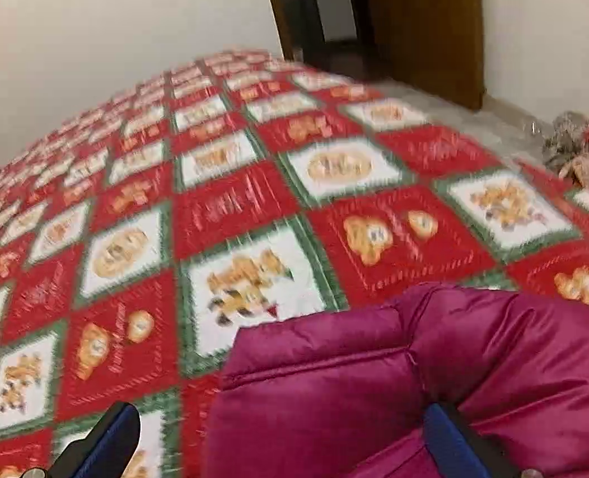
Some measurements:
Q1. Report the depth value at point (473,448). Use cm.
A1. 6.9 cm

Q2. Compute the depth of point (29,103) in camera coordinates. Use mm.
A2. 1313 mm

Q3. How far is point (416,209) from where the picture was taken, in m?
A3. 0.216 m

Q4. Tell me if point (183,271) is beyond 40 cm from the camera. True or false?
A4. False

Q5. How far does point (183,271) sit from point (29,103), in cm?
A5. 184.6 cm

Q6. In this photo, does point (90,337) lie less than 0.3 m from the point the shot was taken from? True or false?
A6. True

